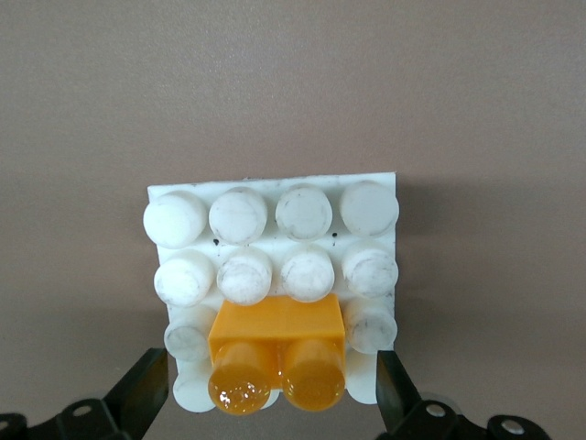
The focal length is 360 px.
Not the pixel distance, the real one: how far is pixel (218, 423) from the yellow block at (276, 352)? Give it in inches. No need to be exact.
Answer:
Approximately 4 in.
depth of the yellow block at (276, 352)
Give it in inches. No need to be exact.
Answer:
Approximately 6 in.
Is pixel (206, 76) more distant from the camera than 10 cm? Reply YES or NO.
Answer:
YES.
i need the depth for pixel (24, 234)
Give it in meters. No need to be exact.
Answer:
Approximately 0.20 m.
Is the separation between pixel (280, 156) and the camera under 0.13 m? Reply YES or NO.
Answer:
NO.
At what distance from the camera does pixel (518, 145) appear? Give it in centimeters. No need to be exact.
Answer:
Approximately 18 cm.
